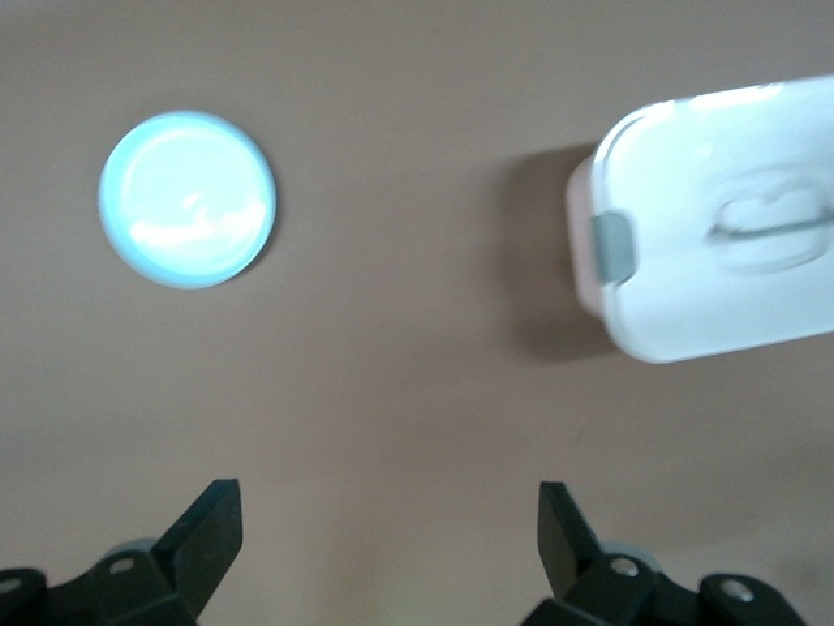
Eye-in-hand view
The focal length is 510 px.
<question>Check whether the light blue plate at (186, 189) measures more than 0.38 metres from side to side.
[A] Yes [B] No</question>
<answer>B</answer>
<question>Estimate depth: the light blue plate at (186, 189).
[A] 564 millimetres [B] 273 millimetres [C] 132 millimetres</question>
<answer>A</answer>
